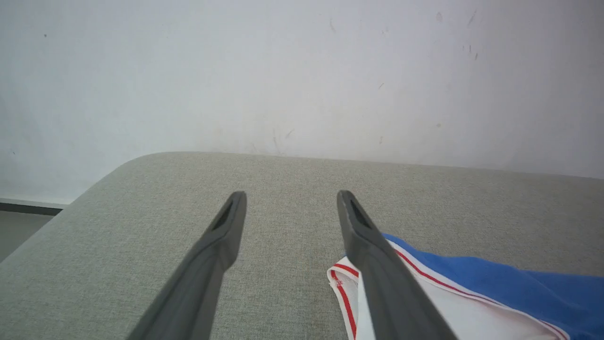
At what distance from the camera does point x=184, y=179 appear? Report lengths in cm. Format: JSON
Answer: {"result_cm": 38.7}
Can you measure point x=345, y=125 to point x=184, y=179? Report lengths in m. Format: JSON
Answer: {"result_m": 0.369}
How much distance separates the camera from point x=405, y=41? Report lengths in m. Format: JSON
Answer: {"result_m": 0.460}
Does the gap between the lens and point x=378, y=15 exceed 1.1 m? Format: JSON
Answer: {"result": false}
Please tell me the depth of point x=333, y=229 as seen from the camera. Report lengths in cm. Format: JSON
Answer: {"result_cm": 28.1}
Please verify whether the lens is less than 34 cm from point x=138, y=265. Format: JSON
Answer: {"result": true}
